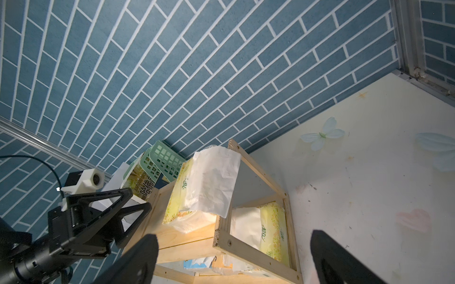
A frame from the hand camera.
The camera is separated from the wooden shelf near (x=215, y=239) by 19.5 centimetres.
